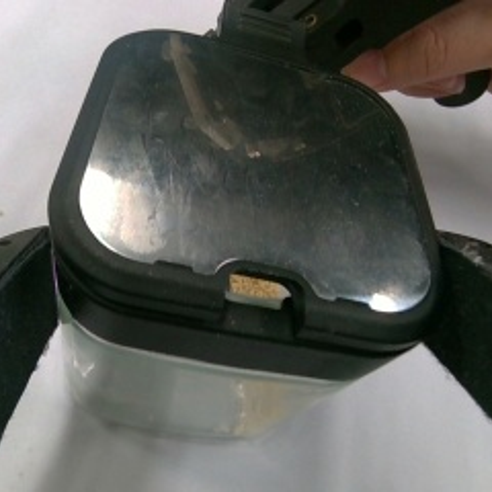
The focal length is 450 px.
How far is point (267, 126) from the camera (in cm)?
9.0
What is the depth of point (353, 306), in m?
0.072
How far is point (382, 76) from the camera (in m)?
0.159
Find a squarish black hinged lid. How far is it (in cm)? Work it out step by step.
Pixel: (238, 175)
Opposite edges: (59, 170), (435, 245)
Size in the image = sqrt((435 - 59)**2 + (245 - 170)**2) = 383 px
True size ~ 7.0 cm
Distance = focal length * true size / size in the image = 450 * 7.0 / 383 = 8.2 cm
